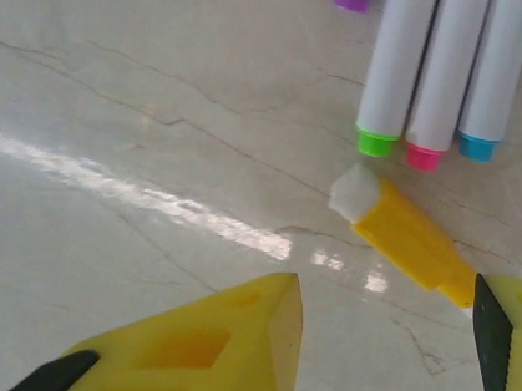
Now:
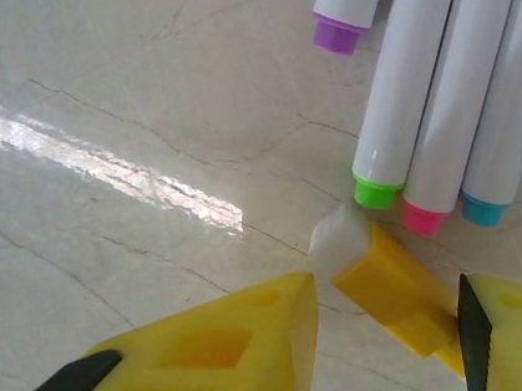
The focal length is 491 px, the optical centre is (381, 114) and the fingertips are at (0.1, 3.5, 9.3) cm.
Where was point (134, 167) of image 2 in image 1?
[176, 117]
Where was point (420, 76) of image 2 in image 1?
[416, 37]
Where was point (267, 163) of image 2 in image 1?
[291, 112]
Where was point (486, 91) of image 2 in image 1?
[478, 42]
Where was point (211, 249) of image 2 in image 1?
[241, 190]
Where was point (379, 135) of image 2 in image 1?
[380, 91]
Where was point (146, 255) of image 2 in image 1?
[185, 197]
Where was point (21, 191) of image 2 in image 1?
[76, 140]
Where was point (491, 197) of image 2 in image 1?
[484, 134]
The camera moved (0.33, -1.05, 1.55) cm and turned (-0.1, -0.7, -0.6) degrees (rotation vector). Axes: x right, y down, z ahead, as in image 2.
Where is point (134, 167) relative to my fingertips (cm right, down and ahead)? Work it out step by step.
Same point in image 1: (176, 117)
Lens distortion: small
Corrected for the turn = (176, 117) rotated by (0.1, 0.7, 0.6) degrees = (183, 114)
Parallax in y = 114 - 167 = -53 px
Pixels from centre = 114 - 114 = 0 px
Depth = (focal length * move down - pixels from centre * move ahead) / parallax = (491 * (-1.05) - 0 * 1.55) / (-53) = (-515.55 - 0) / (-53) = -515.55 / (-53) = 9.7 cm
Right of the camera = (x - centre x) * depth / focal length = (134 - 381) * 9.7 / 491 = -4.9 cm
Down from the camera = (y - centre y) * depth / focal length = (167 - 114) * 9.7 / 491 = 1.0 cm
Offset = (right, down, depth) - fingertips = (-4.9, 1.0, 9.7) - (0.1, 3.5, 9.3) = (-5.0, -2.5, 0.4) cm
If I closed now, would that point be between the fingertips? no
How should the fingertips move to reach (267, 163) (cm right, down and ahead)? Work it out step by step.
Same point in image 1: (291, 112)
Lens distortion: small
Corrected for the turn = (291, 112) rotated by (0.1, 0.7, 0.6) degrees = (297, 110)
Parallax in y = 110 - 163 = -53 px
Pixels from centre = 110 - 114 = -4 px
Depth = (focal length * move down - pixels from centre * move ahead) / parallax = (491 * (-1.05) - (-4) * 1.55) / (-53) = (-515.55 - (-6.2)) / (-53) = -509.35 / (-53) = 9.6 cm
Right of the camera = (x - centre x) * depth / focal length = (267 - 381) * 9.6 / 491 = -2.2 cm
Down from the camera = (y - centre y) * depth / focal length = (163 - 114) * 9.6 / 491 = 1.0 cm
Offset = (right, down, depth) - fingertips = (-2.2, 1.0, 9.6) - (0.1, 3.5, 9.3) = (-2.3, -2.5, 0.3) cm
If I closed now, would that point be between the fingertips? no
